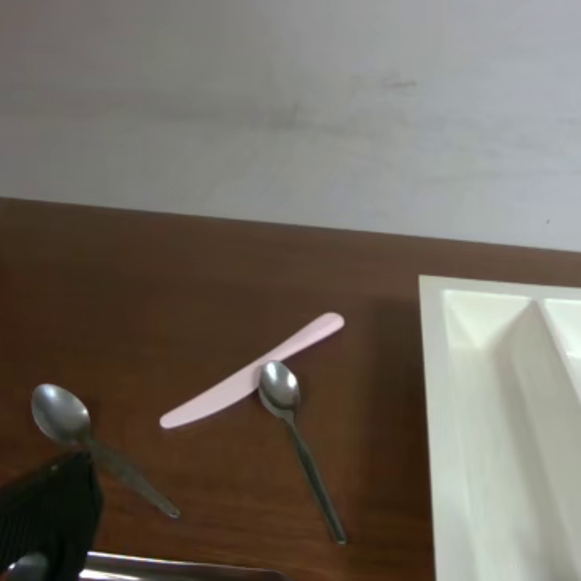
Along the tool's pointing axis, how far past the tip is the spoon at (278,384)? No need to be exact. Say it as you would aloud. twenty-two centimetres
Side offset from my fingertips to the pink knife at (228,392)? No need to be exact. Say it as you would aloud. nine centimetres to the left
Is the spoon at (278,384) located at the right of the gripper, in this picture? no
How far does the hand have to reach forward to get level with the pink knife at (228,392)? No need to be exact. Say it as you would aloud. twenty-three centimetres
